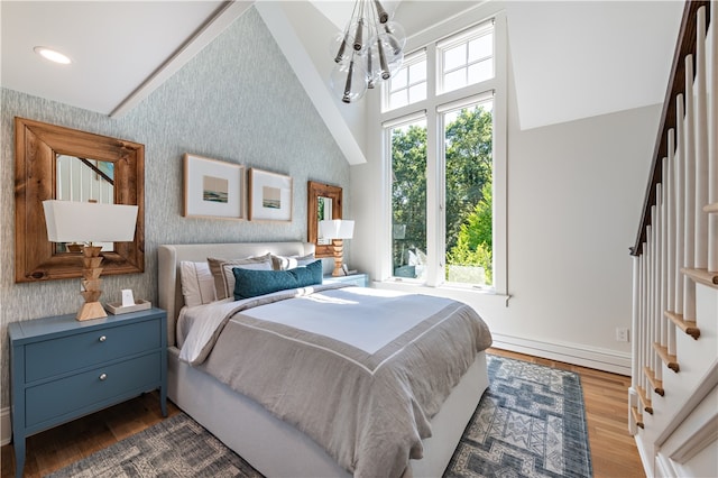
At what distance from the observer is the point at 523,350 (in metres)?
3.08

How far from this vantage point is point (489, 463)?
5.16 ft

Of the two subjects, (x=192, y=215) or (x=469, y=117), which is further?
(x=469, y=117)

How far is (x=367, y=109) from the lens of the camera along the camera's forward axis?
4309 millimetres

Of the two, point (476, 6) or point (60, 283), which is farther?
point (476, 6)

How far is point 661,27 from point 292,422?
11.1 ft

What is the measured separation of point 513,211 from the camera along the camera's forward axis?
3152mm

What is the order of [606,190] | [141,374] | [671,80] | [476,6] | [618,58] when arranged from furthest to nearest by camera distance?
1. [476,6]
2. [606,190]
3. [618,58]
4. [141,374]
5. [671,80]

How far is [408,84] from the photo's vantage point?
3.99 m

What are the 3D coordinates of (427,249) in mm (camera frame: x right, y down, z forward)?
(872, 135, 3736)

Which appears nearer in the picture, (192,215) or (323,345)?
(323,345)

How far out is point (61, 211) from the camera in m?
1.57

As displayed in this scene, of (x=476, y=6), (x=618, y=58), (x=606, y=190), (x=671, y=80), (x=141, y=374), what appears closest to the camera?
(x=671, y=80)

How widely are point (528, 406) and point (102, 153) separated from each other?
350 centimetres

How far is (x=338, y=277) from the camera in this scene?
3785mm

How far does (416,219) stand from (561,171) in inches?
64.6

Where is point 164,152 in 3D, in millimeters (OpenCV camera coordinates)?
(-1599, -714, 2428)

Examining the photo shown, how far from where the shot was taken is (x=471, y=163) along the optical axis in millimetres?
3480

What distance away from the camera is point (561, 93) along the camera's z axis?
266 cm

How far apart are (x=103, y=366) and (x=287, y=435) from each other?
1.24m

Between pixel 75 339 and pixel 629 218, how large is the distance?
13.6 ft

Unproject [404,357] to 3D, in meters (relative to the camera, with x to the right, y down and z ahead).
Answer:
(0.20, 0.53, 1.31)

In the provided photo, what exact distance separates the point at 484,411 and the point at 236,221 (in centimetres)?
266
